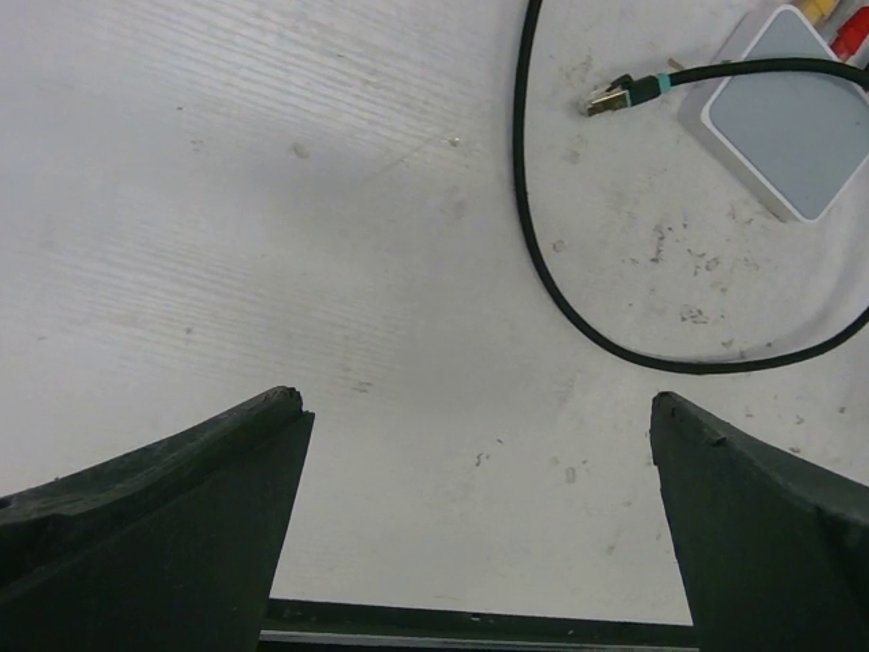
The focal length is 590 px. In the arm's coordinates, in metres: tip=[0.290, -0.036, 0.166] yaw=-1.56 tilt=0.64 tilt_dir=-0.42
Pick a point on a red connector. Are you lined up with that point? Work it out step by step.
Red connector: pixel (856, 27)
Where the gripper would land, going straight down: (393, 273)
Offset right in the picture ≈ 0.244 m
Offset up in the picture ≈ 0.123 m
Picture right, in the arm's axes = (cos(yaw), sin(yaw)) = (cos(-1.56), sin(-1.56)) = (0.011, -1.000)
Picture up, in the arm's axes = (-sin(yaw), cos(yaw)) = (1.000, 0.011)
Move = offset right × picture right + offset up × picture up = 0.244 × (0.011, -1.000) + 0.123 × (1.000, 0.011) = (0.126, -0.243) m
Goal = tip + move = (0.290, -0.036) + (0.126, -0.243) = (0.416, -0.279) m
Distance to move = √(0.126² + (-0.243)²) = 0.274 m
Lined up (within 0.02 m)? 0.274 ≥ 0.02, so no
